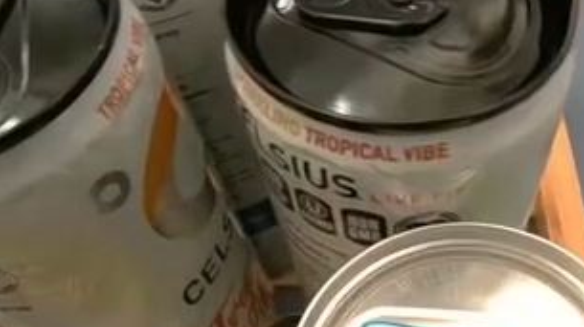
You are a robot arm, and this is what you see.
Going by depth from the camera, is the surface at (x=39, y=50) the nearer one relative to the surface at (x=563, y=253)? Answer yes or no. no
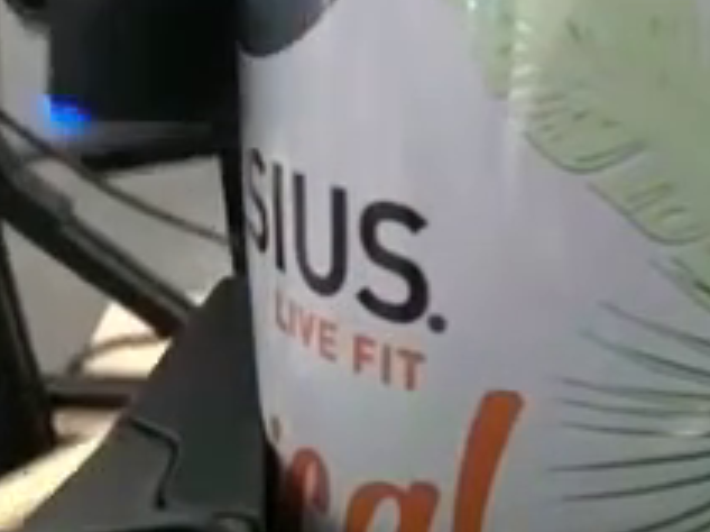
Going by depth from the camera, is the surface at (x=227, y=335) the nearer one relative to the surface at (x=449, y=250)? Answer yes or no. no
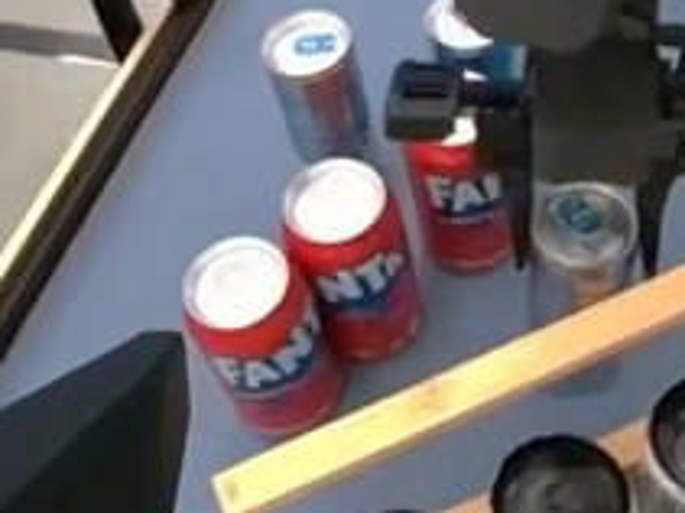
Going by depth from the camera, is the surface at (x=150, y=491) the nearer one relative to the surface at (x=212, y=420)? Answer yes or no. yes
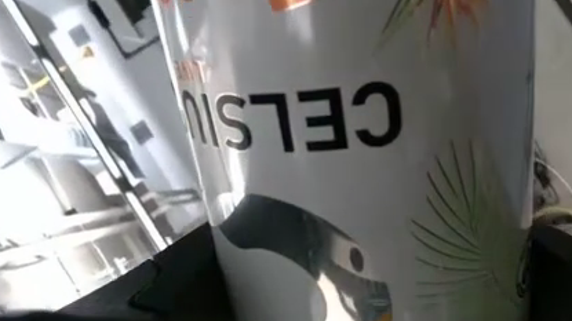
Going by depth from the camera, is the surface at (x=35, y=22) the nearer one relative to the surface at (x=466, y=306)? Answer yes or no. no
